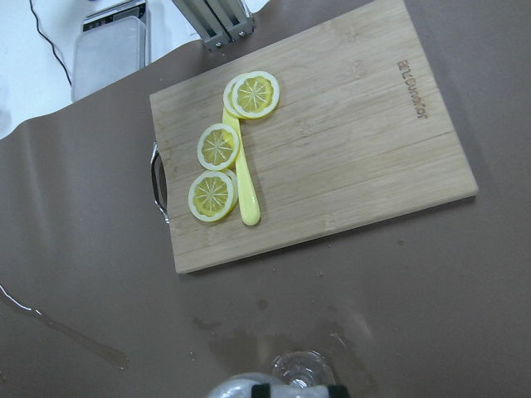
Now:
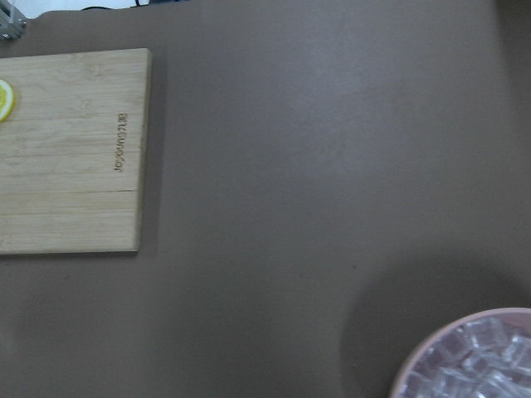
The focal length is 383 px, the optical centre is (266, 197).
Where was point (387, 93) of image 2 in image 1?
out of view
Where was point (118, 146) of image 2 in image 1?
[411, 94]
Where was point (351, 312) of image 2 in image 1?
out of view
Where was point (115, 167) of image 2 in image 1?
[418, 115]
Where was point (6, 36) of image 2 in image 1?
[241, 33]
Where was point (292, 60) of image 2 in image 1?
out of view
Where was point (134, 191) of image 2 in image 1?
[452, 132]
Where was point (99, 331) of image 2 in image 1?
[465, 288]
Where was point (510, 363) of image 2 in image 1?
out of view
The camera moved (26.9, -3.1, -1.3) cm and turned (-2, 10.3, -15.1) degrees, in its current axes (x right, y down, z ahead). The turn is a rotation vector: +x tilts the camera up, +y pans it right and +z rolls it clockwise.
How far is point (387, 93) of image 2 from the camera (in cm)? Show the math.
In image 1: out of view, so can't triangulate
Depth by eye ≈ 43.3 cm
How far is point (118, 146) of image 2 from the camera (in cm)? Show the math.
In image 1: (411, 94)
Lens distortion: small
Corrected for the turn = (411, 94) rotated by (2, -10.3, 15.1) degrees = (360, 117)
Parallax in x = 360 - 118 = 242 px
Pixels from centre = 360 - 266 = 94 px
Depth = (focal length × move right - pixels from centre × move ahead) / parallax = (383 × 26.9 - 94 × (-1.3)) / 242 = (10302.7 - (-122.2)) / 242 = 10424.9 / 242 = 43.1 cm
